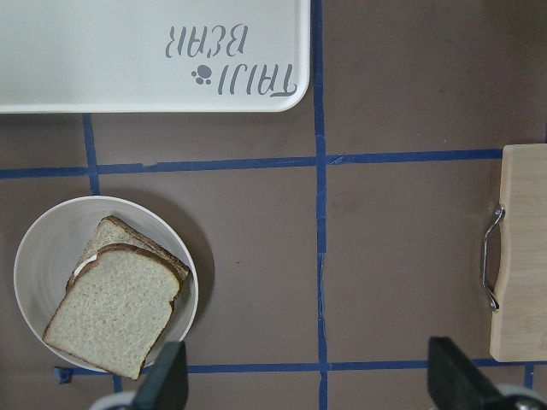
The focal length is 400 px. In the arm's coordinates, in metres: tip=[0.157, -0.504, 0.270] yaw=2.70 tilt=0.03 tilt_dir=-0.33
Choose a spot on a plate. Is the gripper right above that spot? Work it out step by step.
Plate: at (52, 245)
Where the gripper would land: (293, 229)
Gap right in the picture ≈ -0.265 m
Gap up in the picture ≈ -0.011 m
Picture right, in the arm's axes = (cos(yaw), sin(yaw)) = (cos(2.70), sin(2.70)) = (-0.904, 0.427)
Picture up, in the arm's axes = (-sin(yaw), cos(yaw)) = (-0.427, -0.904)
Move = gap right · picture right + gap up · picture up = -0.265 · (-0.904, 0.427) + (-0.011) · (-0.427, -0.904) = (0.244, -0.103) m
New position = tip + move = (0.157, -0.504) + (0.244, -0.103) = (0.401, -0.607) m
Distance to move = √(0.244² + (-0.103)²) = 0.265 m
Lined up (within 0.02 m)? 0.265 ≥ 0.02, so no
